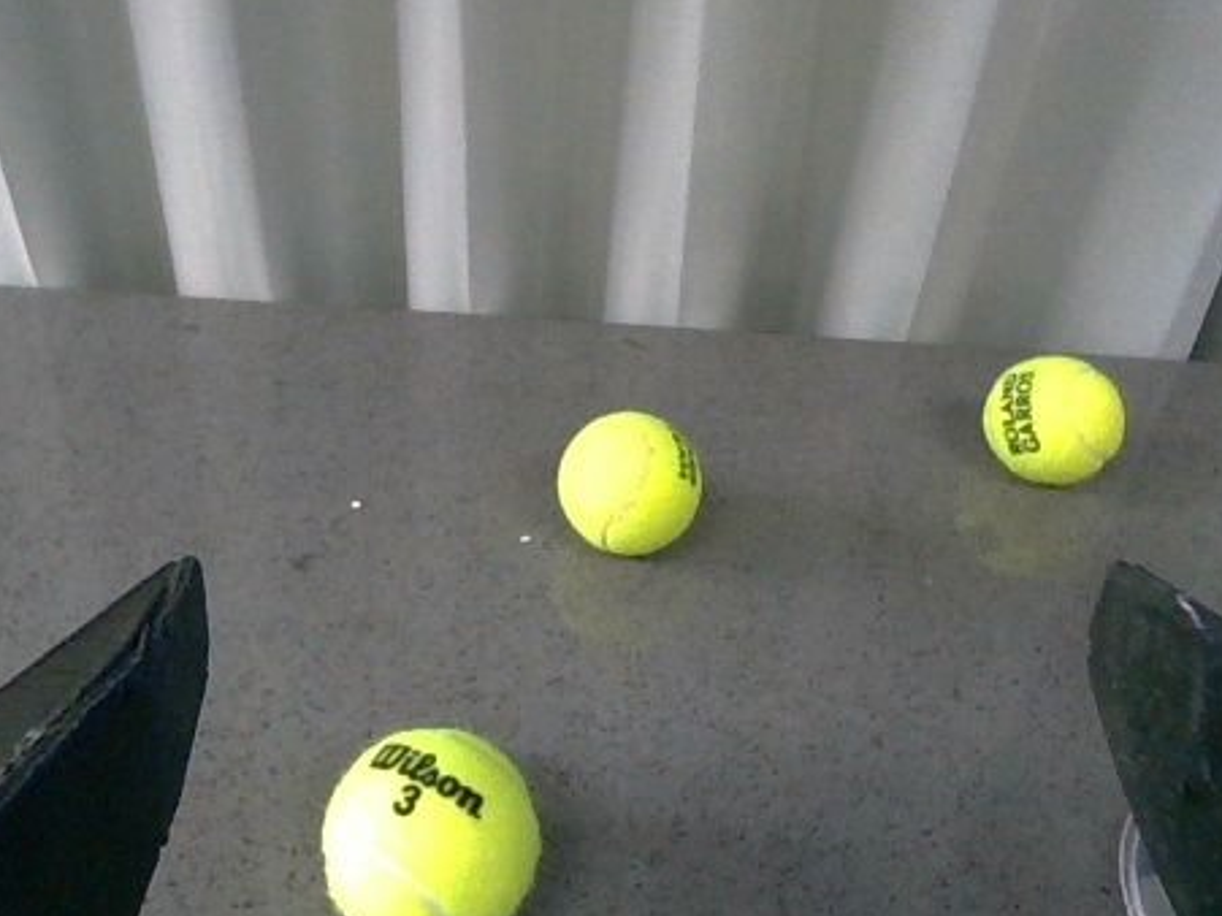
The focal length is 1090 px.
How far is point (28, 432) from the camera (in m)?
0.588
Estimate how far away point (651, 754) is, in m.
0.425
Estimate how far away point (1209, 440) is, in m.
0.644
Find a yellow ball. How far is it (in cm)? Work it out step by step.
Location: (429, 838)
Endpoints: (323, 844), (540, 844)
Size in the image = 540 − 323 = 217 px
Physical size ≈ 6.9 cm
Distance = focal length × physical size / size in the image = 1090 × 6.9 / 217 = 34.7 cm
